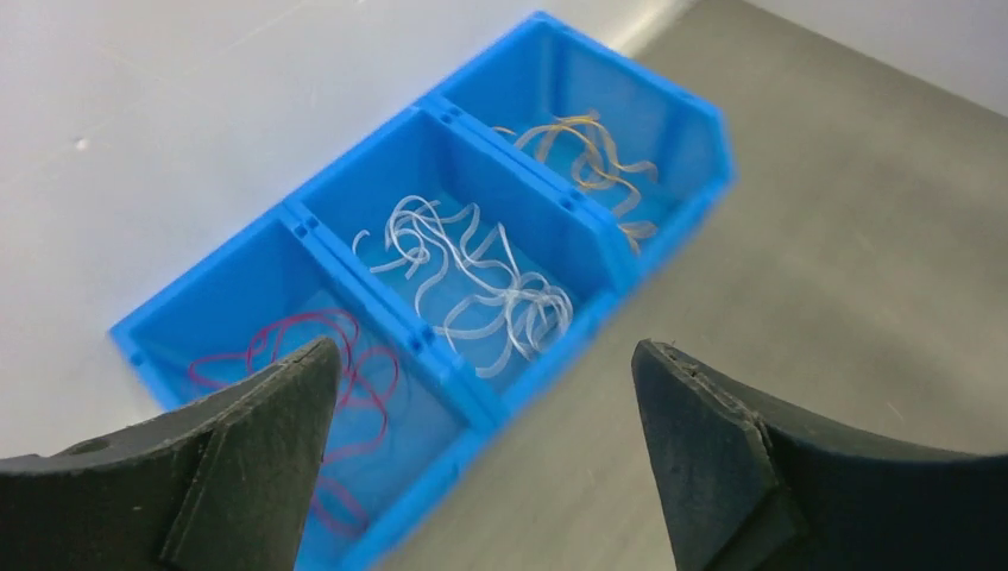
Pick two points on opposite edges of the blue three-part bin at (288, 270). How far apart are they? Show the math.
Physical size ≈ 24.7 cm
Opposite edges: (350, 151), (547, 387)
Apparent size = √((547 − 350)² + (387 − 151)²) = 307 px
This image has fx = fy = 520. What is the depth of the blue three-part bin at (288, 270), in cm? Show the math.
Distance from the camera = focal length × physical size ÷ apparent size = 520 × 24.7 ÷ 307 = 41.8 cm
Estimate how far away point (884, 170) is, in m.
0.518
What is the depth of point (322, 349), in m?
0.134
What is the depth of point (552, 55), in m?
0.505
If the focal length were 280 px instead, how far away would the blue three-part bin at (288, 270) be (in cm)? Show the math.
Distance from the camera = focal length × physical size ÷ apparent size = 280 × 24.7 ÷ 307 = 22.5 cm
